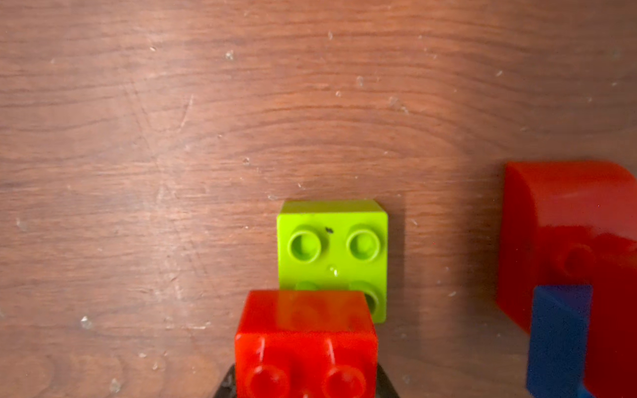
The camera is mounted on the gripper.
Estimate depth: the blue brick at pixel (561,355). Use metres. Depth: 0.085 m.
quick check: the lime green brick at pixel (332,252) or the red lego brick at pixel (305,381) closer to cam? Pretty sure it's the red lego brick.
Does pixel (349,256) fall at a range of less than 0.19 m from the camera? yes
Give me the range from the camera to pixel (377,85). Use metres. It's roughly 0.105 m from the lens.
Find the depth of pixel (528,232). Use metres. About 0.097 m.
How distant is pixel (528,232) from the red lego brick at pixel (305,381), in metres? Around 0.073 m, point to point.
Estimate how far from the lens pixel (293,61) is. Use metres. Maybe 0.104 m.
how far away is pixel (571,245) from the camera in this shot
Use metres. Its depth is about 0.090 m.
